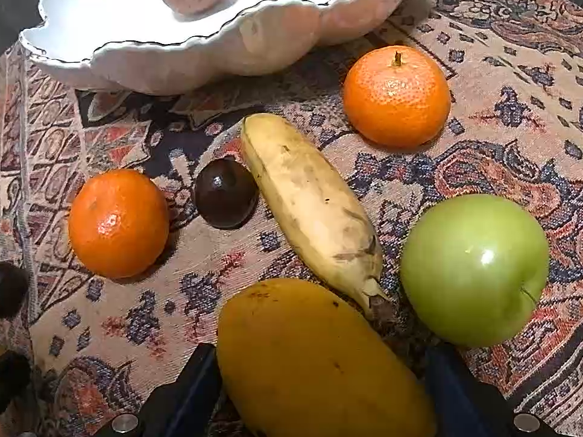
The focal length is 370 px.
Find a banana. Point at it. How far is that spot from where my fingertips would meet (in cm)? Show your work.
Where the fingertips would meet: at (327, 352), depth ≈ 12.9 cm
Banana: at (317, 211), depth ≈ 12.5 cm
Ahead = object depth - fingertip depth = 12.5 - 12.9 = -0.4 cm
Right of the fingertips ≈ -0.4 cm
Down from the fingertips ≈ -4.9 cm
Total distance = √(ahead² + right² + down²) = √((-0.4)² + (-0.4)² + (-4.9)²) = 4.9 cm
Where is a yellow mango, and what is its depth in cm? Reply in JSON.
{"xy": [310, 377], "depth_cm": 9.5}
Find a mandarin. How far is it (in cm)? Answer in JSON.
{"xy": [119, 211], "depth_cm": 12.5}
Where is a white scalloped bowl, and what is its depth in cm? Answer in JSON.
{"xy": [106, 34], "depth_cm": 21.0}
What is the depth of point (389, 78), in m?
0.137
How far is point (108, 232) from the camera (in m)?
0.124
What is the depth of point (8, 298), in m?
0.136
